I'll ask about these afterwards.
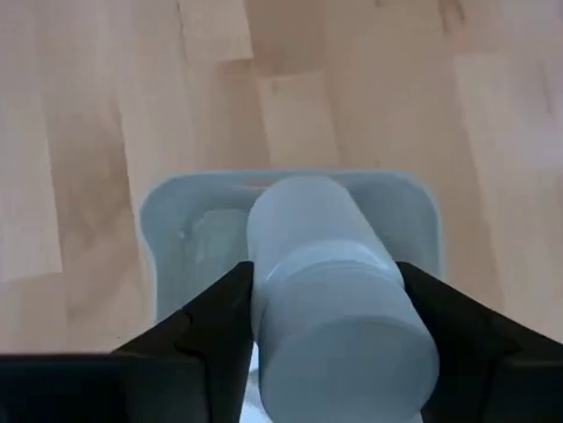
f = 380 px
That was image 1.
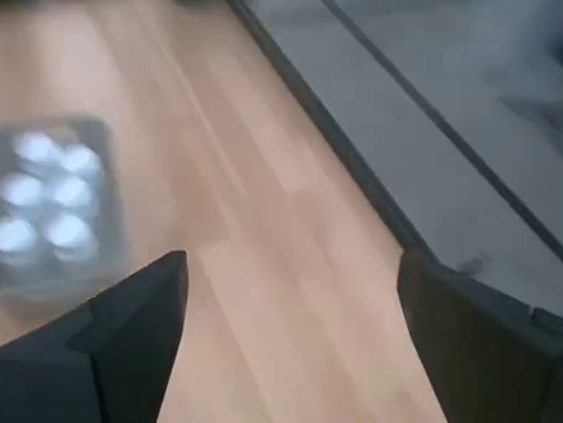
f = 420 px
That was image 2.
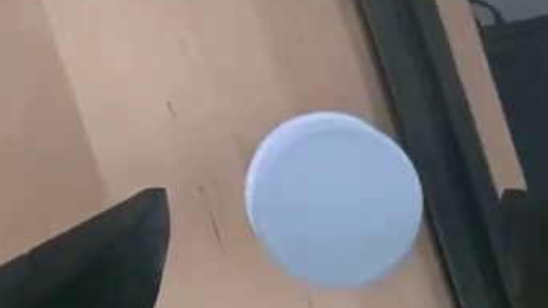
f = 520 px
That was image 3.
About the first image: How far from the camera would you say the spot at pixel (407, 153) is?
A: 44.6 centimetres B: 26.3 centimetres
B: 26.3 centimetres
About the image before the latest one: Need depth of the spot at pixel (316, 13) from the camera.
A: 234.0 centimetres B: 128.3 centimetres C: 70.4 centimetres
A: 234.0 centimetres
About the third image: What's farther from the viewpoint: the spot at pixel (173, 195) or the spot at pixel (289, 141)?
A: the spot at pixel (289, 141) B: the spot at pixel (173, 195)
B: the spot at pixel (173, 195)
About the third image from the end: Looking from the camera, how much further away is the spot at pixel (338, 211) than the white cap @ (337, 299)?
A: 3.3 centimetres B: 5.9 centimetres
A: 3.3 centimetres
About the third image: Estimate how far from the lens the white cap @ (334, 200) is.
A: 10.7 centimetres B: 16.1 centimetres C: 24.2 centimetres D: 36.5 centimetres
A: 10.7 centimetres
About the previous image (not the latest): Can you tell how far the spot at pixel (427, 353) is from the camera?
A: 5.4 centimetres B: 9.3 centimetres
B: 9.3 centimetres
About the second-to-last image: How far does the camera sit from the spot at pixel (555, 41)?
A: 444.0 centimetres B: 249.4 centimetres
B: 249.4 centimetres
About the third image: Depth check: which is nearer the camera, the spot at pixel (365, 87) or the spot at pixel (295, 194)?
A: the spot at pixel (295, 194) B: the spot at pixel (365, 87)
A: the spot at pixel (295, 194)
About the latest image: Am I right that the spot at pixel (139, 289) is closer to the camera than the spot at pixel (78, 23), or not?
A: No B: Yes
B: Yes
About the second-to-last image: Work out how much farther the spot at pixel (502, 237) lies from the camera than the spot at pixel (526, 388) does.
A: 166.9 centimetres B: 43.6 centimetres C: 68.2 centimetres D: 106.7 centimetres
A: 166.9 centimetres
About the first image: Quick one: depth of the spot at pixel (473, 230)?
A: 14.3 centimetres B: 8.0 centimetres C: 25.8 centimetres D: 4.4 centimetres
C: 25.8 centimetres
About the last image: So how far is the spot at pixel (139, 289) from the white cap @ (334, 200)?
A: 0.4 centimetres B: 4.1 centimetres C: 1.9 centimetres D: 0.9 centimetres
B: 4.1 centimetres
